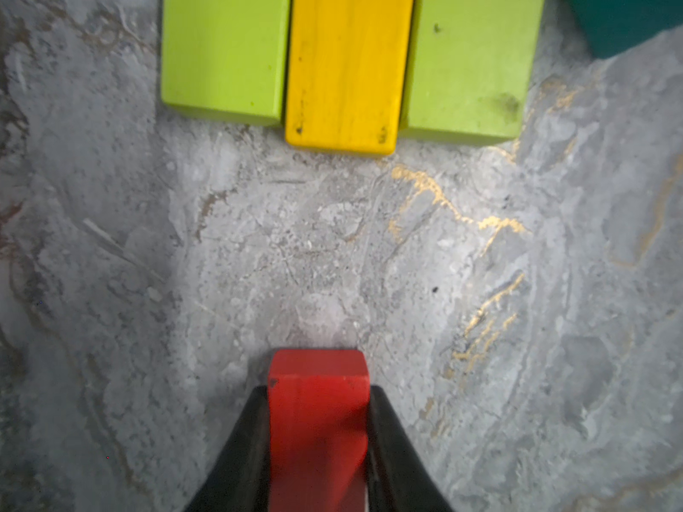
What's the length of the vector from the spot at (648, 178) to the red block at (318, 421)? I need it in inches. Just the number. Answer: 4.8
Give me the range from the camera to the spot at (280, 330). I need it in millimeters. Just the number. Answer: 96
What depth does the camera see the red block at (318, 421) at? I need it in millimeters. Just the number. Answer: 85
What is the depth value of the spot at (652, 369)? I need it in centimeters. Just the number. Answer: 10.8
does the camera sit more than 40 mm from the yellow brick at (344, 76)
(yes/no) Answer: yes
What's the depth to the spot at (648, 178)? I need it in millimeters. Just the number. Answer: 94
